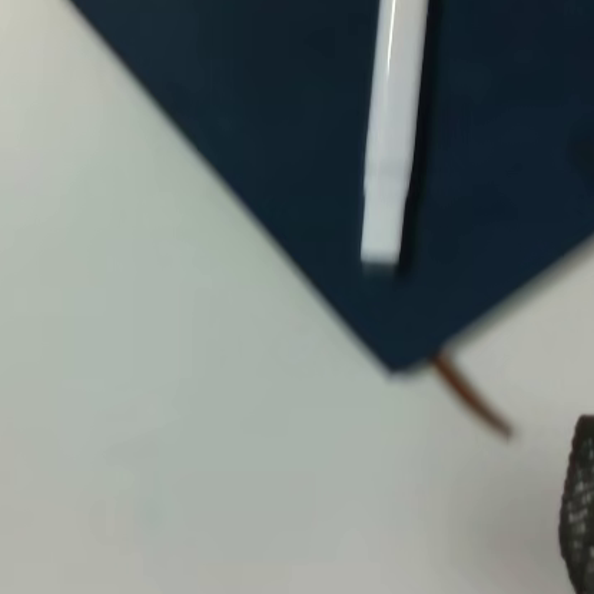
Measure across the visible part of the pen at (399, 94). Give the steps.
Actual size ~ 1.6 cm
Edge pixels: (371, 91), (418, 96)
Size in the image = sqrt((418 - 371)**2 + (96 - 91)**2) = 47 px
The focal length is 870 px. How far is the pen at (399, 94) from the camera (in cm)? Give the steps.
Depth = focal length * actual size / size in the image = 870 * 1.6 / 47 = 29.6 cm
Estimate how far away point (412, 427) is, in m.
0.35
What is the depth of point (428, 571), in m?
0.35
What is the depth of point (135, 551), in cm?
36.3
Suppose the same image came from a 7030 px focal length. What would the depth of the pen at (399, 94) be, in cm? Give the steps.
Depth = focal length * actual size / size in the image = 7030 * 1.6 / 47 = 239.3 cm
